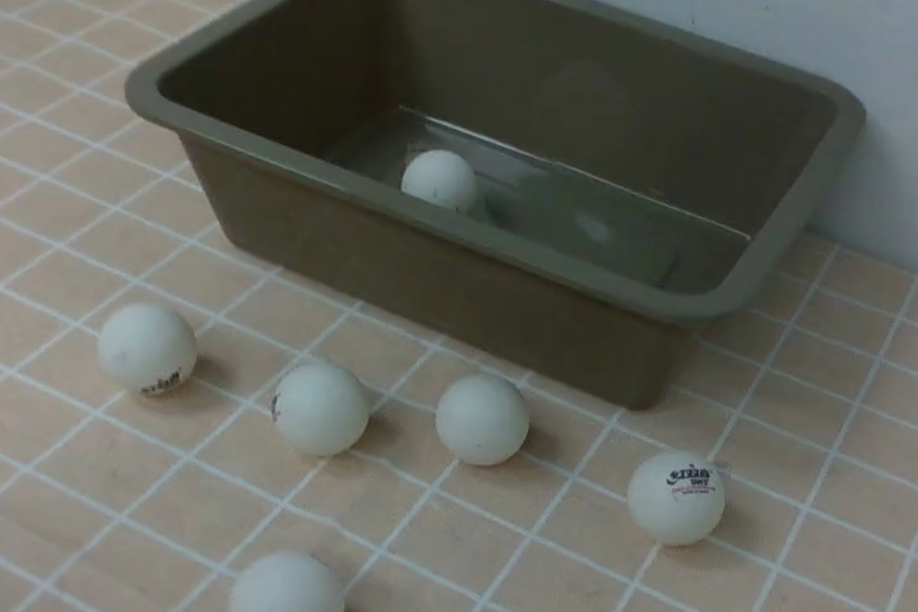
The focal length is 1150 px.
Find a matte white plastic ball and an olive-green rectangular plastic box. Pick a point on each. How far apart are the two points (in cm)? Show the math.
Matte white plastic ball: pixel (290, 590), depth ≈ 40.4 cm
Olive-green rectangular plastic box: pixel (680, 138), depth ≈ 64.0 cm
Gap across the image ≈ 26.9 cm
Depth gap = 64.0 - 40.4 = 23.6 cm
Total distance = sqrt(gap across the image^2 + depth gap^2) = sqrt(26.9^2 + 23.6^2) = 35.8 cm
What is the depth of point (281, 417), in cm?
47.7
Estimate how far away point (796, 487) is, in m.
0.52
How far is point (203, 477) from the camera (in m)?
0.48
